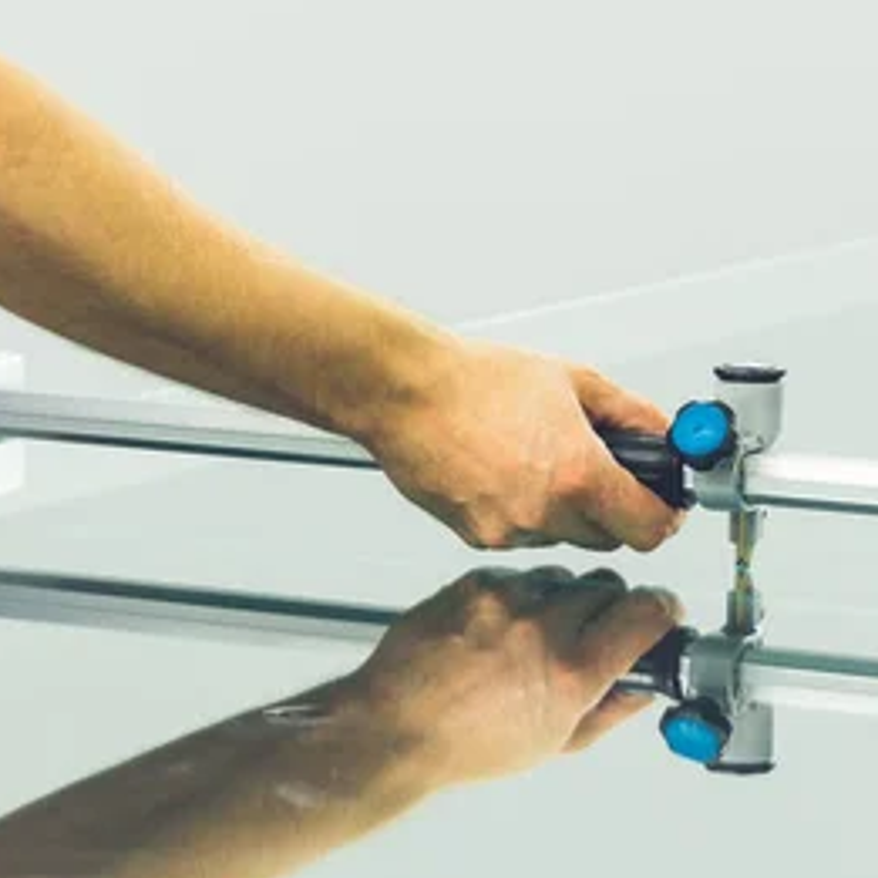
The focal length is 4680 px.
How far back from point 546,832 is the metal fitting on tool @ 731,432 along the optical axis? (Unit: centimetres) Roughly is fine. 30 centimetres
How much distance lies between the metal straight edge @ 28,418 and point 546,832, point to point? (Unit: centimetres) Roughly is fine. 51 centimetres
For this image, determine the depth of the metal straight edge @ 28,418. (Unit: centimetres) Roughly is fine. 191 centimetres
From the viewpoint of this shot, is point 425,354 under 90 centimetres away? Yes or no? no
